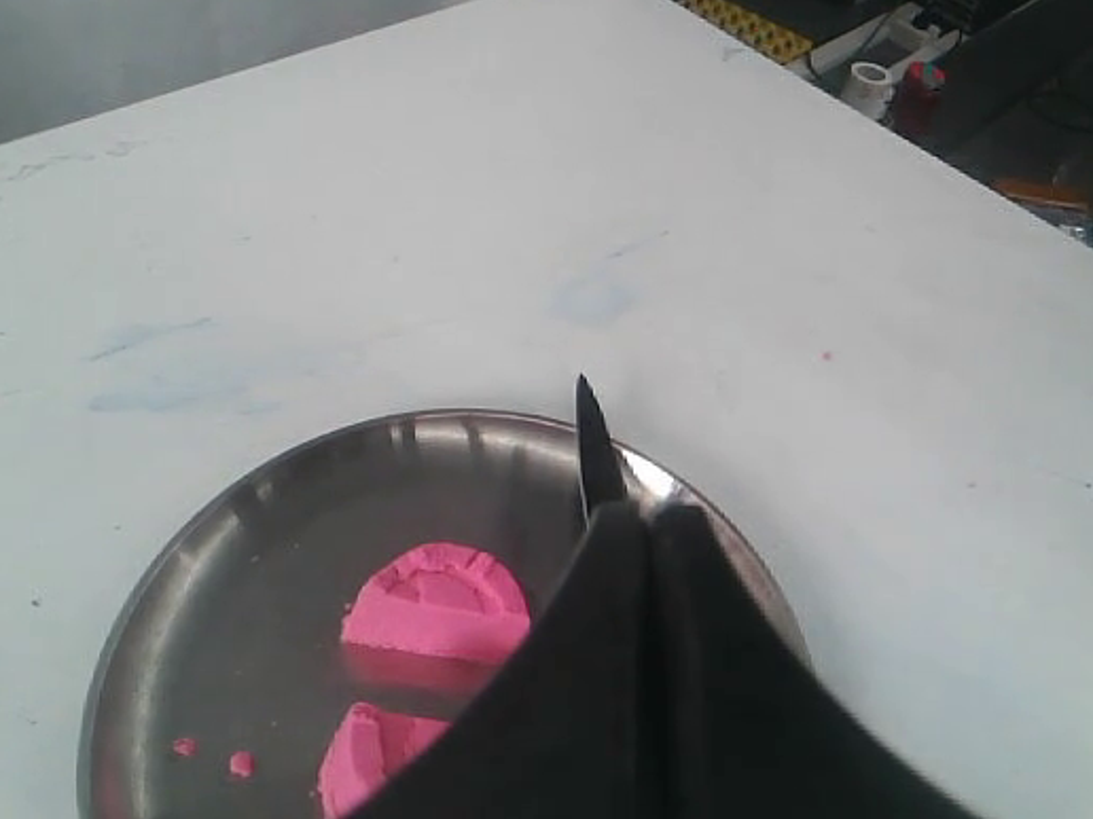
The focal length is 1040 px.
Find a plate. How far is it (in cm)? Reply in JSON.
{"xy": [223, 657], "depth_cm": 39.2}
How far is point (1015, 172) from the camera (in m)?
2.374
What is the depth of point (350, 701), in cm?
39.0
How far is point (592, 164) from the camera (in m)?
0.693
